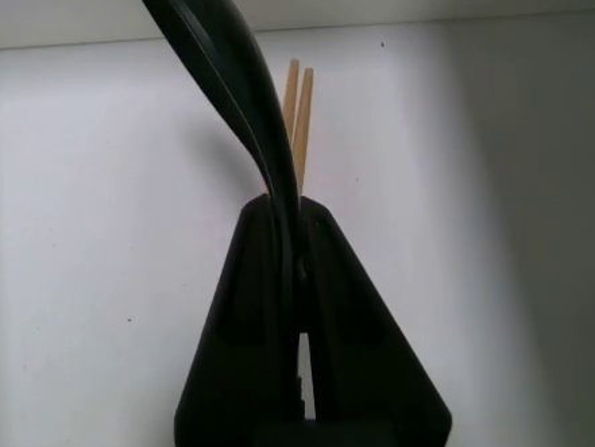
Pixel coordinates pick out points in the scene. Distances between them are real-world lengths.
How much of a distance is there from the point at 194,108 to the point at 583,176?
0.18 metres

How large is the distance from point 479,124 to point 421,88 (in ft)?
0.11

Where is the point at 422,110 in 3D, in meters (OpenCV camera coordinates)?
(0.059, -0.054, 0.216)

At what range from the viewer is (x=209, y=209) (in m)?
0.19

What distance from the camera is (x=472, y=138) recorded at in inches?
8.50

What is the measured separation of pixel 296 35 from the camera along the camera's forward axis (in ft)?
0.71

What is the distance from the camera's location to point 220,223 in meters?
0.19

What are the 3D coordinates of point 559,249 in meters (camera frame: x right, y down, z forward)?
(0.118, 0.012, 0.210)

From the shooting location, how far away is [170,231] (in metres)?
0.18

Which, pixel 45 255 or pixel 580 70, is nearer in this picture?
pixel 45 255

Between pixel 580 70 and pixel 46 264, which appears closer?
pixel 46 264

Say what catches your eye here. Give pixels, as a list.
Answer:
- spoon (217, 73)

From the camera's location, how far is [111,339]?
6.79 inches

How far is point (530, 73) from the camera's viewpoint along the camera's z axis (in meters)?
0.23

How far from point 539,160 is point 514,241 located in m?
0.04

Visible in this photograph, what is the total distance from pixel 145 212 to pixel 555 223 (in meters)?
0.18

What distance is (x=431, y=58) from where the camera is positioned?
0.22 metres
